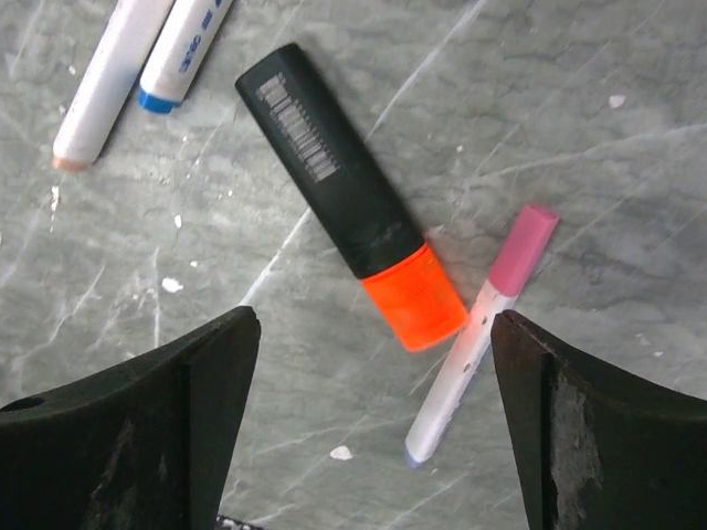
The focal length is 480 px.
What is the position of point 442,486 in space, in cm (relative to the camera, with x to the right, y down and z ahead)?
(4.2, 10.3, 22.1)

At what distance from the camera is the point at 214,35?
0.151m

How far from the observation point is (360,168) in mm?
147

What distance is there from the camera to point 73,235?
0.640ft

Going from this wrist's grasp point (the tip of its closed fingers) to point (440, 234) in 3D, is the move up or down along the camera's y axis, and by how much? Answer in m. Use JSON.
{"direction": "up", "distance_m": 0.029}

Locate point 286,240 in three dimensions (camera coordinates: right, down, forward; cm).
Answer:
(-2.4, -0.9, 17.8)

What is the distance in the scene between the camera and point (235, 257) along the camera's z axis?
18.6 centimetres

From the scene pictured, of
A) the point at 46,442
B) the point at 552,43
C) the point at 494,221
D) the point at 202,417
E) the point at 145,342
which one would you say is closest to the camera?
the point at 46,442

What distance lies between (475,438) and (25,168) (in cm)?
20.7

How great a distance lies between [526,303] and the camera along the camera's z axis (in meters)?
0.171

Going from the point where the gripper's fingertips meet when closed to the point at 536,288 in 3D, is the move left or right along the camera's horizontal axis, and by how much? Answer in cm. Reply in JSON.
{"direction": "right", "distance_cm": 5.9}

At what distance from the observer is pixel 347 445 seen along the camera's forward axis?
22.0cm

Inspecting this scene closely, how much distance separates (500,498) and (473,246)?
5.10 inches

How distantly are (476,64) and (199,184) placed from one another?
0.336ft

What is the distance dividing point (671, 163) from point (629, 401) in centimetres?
10.5

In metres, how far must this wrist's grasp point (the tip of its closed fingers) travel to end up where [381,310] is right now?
0.019

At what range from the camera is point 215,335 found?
5.02 inches

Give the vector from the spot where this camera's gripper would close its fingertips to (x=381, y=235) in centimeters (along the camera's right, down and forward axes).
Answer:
(0.3, -2.7, 0.3)

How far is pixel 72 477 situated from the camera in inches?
2.74

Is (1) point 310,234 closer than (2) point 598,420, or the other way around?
(2) point 598,420

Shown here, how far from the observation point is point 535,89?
0.139 m

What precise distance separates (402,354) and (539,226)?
7.6 centimetres

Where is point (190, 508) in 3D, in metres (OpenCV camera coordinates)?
(-0.034, 0.052, 0.104)

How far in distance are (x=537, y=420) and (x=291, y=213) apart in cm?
10.9

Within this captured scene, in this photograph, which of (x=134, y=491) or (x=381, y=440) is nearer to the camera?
(x=134, y=491)

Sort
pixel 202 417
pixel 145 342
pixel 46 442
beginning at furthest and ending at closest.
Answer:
1. pixel 145 342
2. pixel 202 417
3. pixel 46 442
